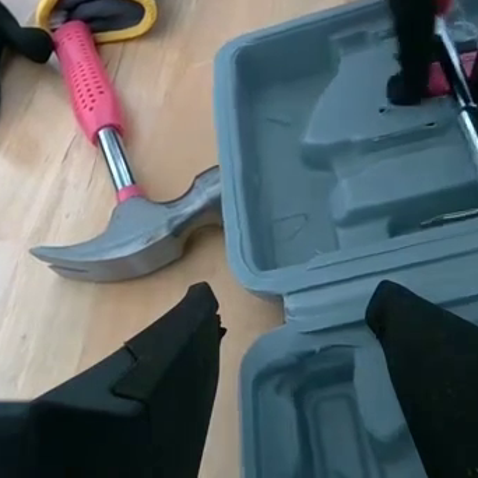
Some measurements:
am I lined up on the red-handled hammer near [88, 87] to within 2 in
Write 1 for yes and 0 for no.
0
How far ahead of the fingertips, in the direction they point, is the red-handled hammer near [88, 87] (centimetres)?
11.5 cm
